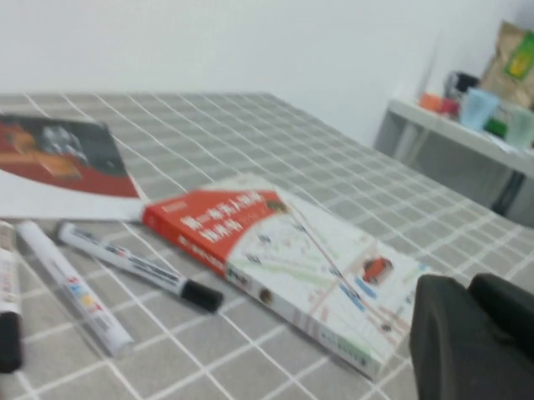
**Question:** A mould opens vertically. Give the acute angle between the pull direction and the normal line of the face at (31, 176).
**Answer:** 0°

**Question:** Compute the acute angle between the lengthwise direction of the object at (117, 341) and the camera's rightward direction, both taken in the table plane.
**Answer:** 45°

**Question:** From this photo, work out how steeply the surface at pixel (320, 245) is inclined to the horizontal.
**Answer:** 1°

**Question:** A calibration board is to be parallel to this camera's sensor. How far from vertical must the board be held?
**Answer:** 26°

